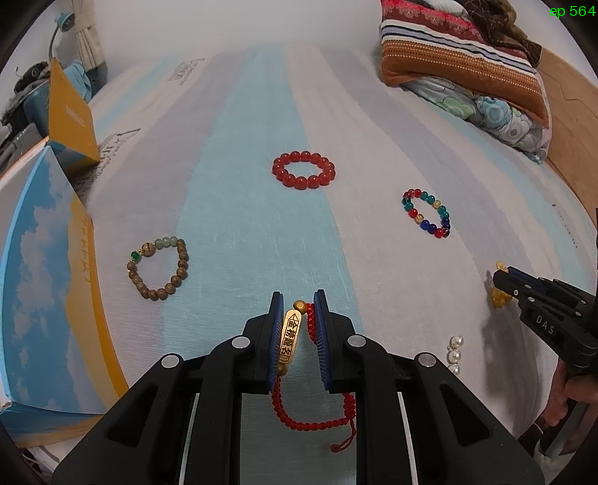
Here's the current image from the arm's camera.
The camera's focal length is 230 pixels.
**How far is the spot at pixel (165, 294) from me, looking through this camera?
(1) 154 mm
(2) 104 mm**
1

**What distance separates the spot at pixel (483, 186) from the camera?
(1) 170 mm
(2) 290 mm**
2

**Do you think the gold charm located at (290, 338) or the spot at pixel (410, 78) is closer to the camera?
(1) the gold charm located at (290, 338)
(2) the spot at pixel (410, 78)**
1

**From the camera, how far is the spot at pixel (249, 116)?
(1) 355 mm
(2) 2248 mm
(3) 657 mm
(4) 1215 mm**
1

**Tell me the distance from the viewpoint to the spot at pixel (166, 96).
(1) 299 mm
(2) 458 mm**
2

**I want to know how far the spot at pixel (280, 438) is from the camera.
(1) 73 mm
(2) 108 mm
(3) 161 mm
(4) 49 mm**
2

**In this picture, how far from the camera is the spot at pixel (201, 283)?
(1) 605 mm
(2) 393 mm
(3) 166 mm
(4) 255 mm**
3

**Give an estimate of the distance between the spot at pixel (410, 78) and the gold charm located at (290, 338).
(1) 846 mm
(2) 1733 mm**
1

